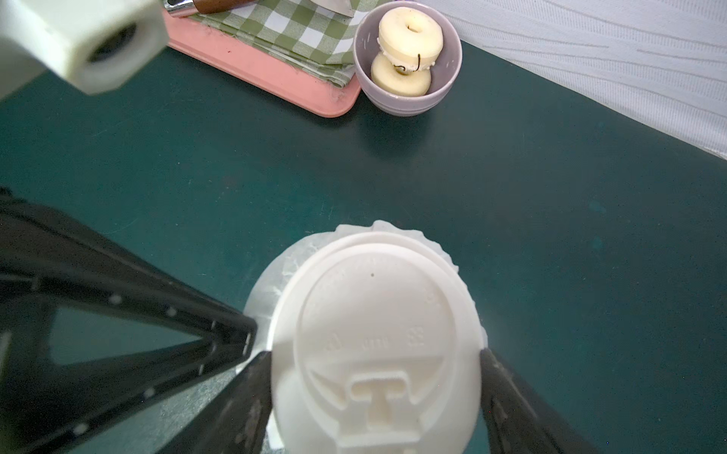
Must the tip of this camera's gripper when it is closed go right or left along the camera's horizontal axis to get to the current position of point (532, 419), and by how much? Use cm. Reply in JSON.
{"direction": "right", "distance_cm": 4.2}

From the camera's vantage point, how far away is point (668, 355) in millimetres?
288

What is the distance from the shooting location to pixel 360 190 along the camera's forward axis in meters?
0.31

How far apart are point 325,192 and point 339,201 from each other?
20mm

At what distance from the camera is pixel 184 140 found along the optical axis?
1.011 ft

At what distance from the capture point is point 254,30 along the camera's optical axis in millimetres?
341

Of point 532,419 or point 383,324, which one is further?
point 383,324

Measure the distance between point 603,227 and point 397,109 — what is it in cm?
29.2

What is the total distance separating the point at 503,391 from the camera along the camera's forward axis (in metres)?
0.08

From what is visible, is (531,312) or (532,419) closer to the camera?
(532,419)

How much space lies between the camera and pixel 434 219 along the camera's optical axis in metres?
0.31

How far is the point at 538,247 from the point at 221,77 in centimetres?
44.7

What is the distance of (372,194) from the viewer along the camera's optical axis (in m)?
0.31

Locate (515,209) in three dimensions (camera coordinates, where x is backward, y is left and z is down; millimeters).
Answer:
(-316, -185, -16)

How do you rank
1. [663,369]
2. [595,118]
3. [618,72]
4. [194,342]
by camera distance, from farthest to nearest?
[595,118] → [618,72] → [663,369] → [194,342]

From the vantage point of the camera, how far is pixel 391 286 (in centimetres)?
11.0

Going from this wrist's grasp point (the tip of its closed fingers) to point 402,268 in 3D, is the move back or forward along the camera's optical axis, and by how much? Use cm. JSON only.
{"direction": "forward", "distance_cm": 1.8}

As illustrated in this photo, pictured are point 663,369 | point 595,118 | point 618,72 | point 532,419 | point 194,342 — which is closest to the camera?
point 532,419

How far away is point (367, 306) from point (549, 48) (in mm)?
416

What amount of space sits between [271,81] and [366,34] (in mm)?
131

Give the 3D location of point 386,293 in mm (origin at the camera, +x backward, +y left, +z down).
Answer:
(-110, -9, 28)

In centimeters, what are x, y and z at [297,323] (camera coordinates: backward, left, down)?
(-10.3, 2.8, 3.8)

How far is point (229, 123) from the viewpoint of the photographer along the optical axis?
317 mm

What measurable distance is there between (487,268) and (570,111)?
249 mm

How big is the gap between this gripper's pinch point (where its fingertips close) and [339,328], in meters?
0.02

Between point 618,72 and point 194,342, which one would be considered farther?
point 618,72

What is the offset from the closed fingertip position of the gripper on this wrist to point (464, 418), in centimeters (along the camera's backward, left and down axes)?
(-0.1, -3.6, 1.8)
